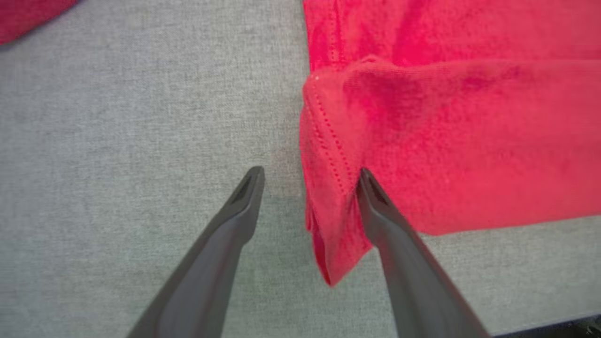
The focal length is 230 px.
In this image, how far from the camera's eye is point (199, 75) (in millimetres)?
116

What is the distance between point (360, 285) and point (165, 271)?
10.1 centimetres

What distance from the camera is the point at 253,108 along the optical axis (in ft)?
0.376

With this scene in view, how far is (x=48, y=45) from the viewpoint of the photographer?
11.9 cm

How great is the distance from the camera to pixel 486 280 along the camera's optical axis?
11.8cm

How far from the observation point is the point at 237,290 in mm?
116

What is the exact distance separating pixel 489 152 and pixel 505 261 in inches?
2.33

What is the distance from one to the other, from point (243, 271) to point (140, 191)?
0.066 m

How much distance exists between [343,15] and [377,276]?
0.134 meters

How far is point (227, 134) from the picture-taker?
114mm

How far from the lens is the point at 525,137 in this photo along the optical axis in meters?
0.112

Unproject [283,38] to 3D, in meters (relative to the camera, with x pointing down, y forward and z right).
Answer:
(-0.063, 0.116, -0.008)

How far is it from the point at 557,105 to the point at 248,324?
19.7cm

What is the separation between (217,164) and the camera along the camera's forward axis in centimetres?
11.4

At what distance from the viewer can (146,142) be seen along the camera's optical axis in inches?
4.52

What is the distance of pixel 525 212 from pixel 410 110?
80 mm

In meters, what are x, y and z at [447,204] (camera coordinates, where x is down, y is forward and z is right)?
(0.022, 0.112, 0.072)

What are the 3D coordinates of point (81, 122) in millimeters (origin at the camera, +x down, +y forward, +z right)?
(-20, 116, -115)
